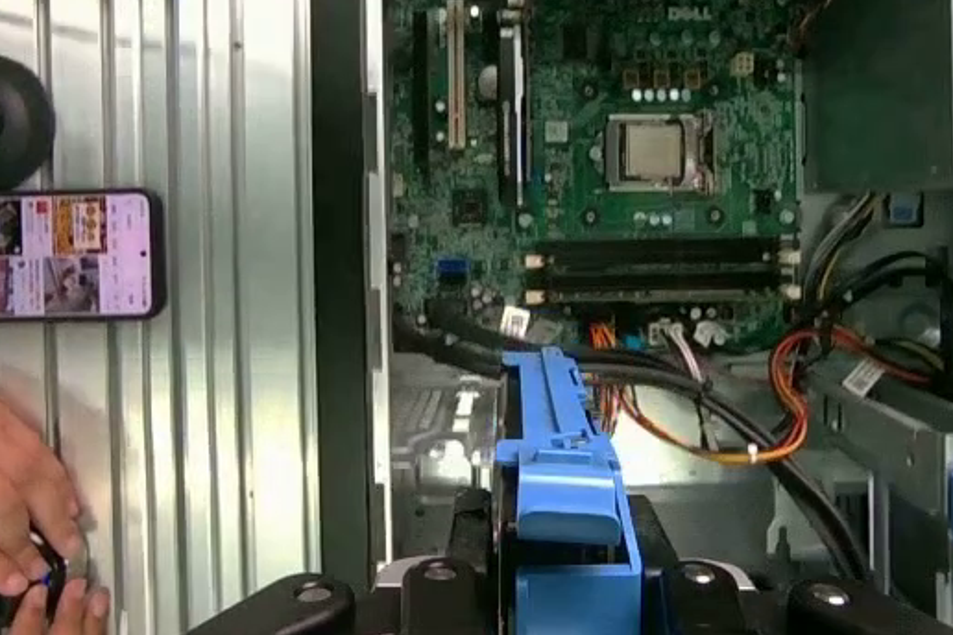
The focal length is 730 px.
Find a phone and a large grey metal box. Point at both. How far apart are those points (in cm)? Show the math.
Phone: pixel (17, 253), depth ≈ 43.3 cm
Large grey metal box: pixel (952, 63), depth ≈ 29.7 cm
Gap across the image ≈ 48.4 cm
Depth gap = 43.3 − 29.7 = 13.6 cm
Straight-line distance = √(gap across the image² + depth gap²) = √(48.4² + 13.6²) = 50.3 cm
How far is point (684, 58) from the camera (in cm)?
43.4
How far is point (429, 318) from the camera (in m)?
0.418
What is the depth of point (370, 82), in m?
0.281
